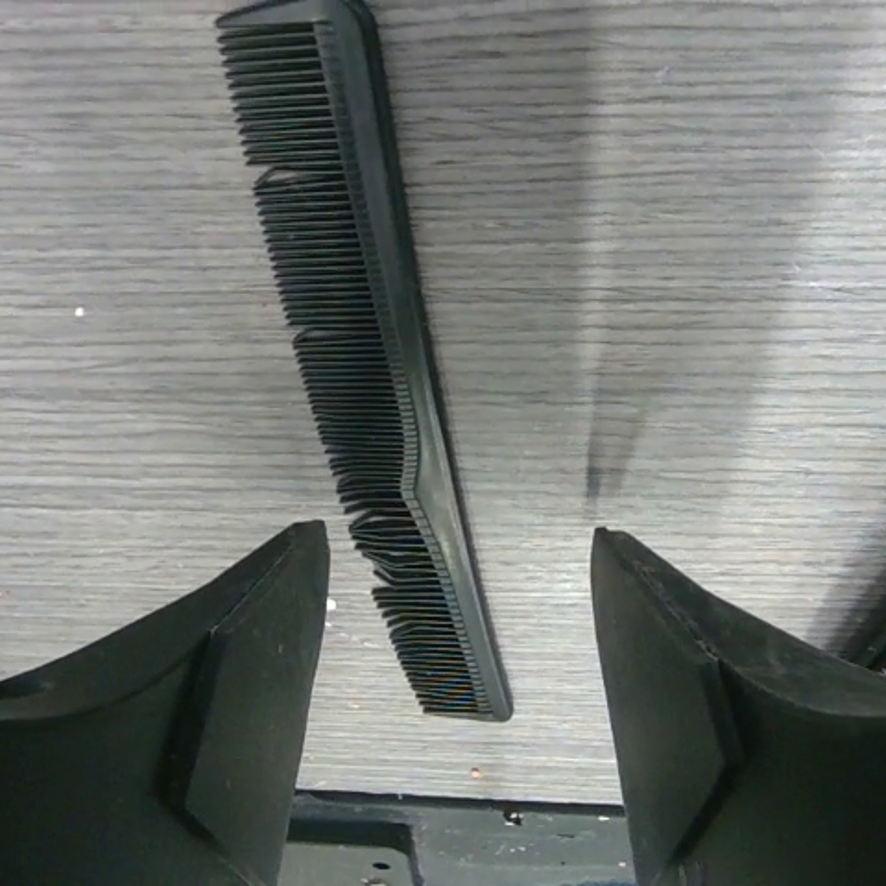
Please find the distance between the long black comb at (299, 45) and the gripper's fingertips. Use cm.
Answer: Estimated at 8.6 cm.
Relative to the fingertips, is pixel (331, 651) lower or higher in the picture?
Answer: Pixel (331, 651) is lower in the picture.
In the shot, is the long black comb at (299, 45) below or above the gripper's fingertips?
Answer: In the shot, the long black comb at (299, 45) is above the gripper's fingertips.
